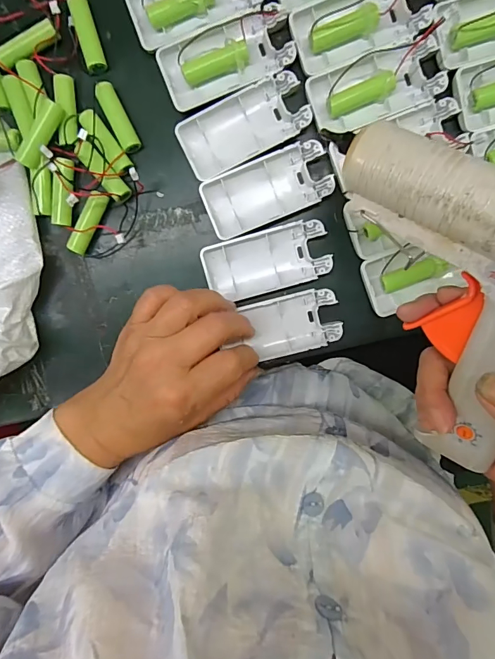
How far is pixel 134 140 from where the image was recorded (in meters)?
0.304

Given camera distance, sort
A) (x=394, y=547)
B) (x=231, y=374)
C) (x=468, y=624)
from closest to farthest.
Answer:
(x=468, y=624), (x=394, y=547), (x=231, y=374)

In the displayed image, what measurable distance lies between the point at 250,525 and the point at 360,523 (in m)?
0.067

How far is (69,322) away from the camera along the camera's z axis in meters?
0.337

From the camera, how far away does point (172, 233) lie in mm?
322

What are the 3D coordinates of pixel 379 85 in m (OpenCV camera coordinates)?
(0.094, -0.173, 0.282)

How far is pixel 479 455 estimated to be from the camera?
246mm

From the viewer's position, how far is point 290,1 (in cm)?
28.2

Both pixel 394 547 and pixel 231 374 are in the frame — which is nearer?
pixel 394 547

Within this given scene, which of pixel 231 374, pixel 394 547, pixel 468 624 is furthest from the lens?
pixel 231 374

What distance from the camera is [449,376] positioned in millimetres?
246

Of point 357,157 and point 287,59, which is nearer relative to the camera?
point 357,157

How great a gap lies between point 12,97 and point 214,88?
149 millimetres

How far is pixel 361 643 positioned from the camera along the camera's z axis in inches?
7.01

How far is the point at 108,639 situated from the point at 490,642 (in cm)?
16.3

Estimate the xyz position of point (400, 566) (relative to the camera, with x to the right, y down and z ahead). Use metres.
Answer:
(0.083, 0.128, 0.221)

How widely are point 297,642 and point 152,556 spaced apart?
84mm

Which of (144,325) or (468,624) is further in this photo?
(144,325)

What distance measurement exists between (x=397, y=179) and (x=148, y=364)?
0.183m

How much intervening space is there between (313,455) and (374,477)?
0.038 metres

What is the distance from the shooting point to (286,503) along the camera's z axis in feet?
0.811

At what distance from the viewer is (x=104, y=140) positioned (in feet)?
0.982

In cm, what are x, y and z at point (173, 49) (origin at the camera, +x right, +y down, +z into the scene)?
(-5.3, -20.2, 29.0)
